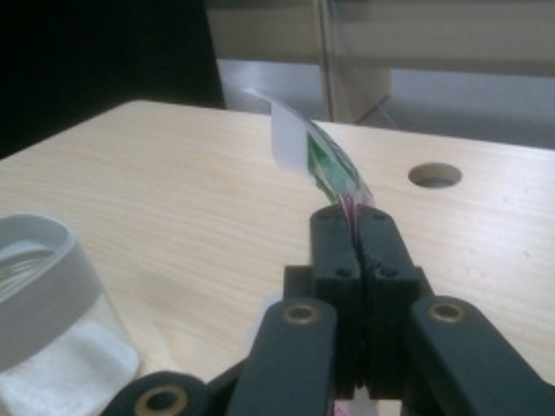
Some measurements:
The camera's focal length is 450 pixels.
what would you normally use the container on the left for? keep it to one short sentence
it's normally used for storing things.

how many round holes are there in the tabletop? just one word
one

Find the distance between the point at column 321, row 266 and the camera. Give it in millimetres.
83

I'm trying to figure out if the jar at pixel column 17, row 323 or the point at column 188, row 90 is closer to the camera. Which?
jar at pixel column 17, row 323

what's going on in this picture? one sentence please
a black gripper is holding a thin, partly green wrapper above a light wooden table, with a clear container with a pale lid off to the left.

